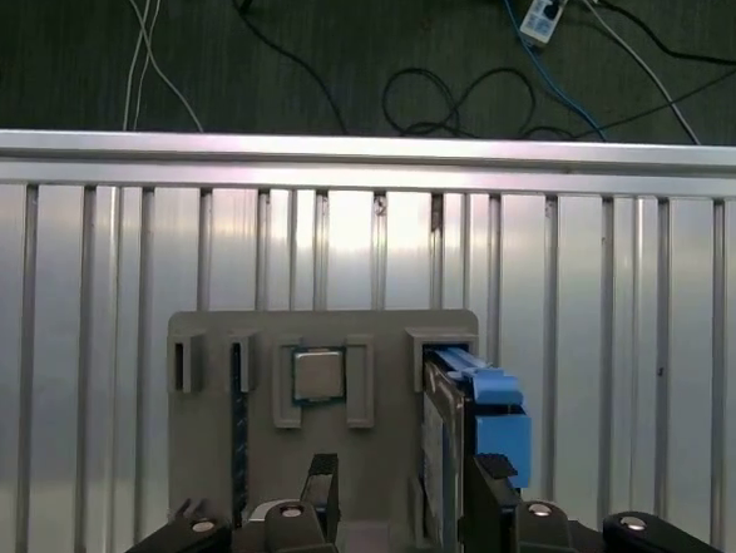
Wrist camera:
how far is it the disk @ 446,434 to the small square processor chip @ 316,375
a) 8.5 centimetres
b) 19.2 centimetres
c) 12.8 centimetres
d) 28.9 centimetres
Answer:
c
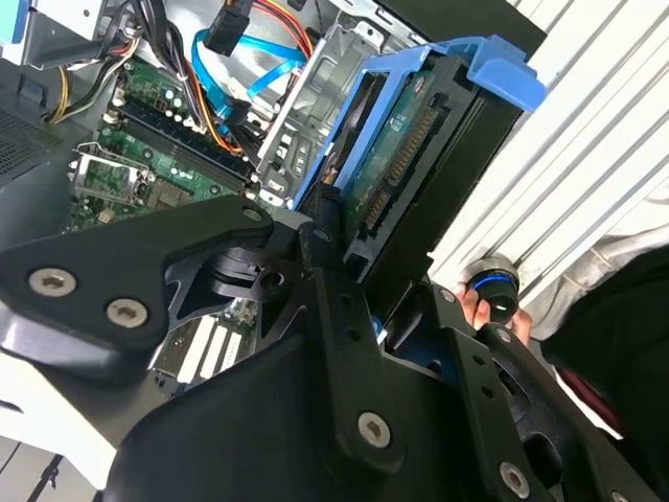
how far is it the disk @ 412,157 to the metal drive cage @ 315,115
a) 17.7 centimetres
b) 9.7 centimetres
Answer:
a
